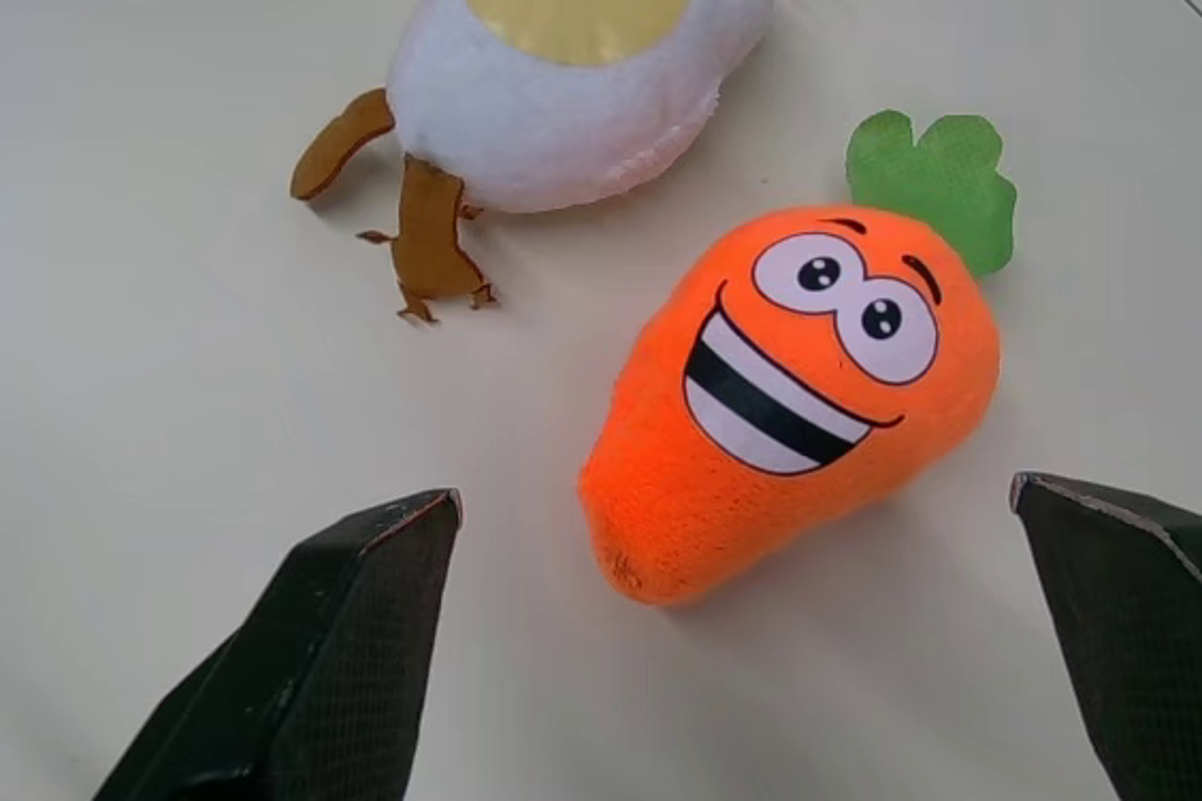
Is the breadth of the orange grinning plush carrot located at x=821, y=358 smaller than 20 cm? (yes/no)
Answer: Yes.
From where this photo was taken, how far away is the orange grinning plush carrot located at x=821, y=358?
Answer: 6.0 in.
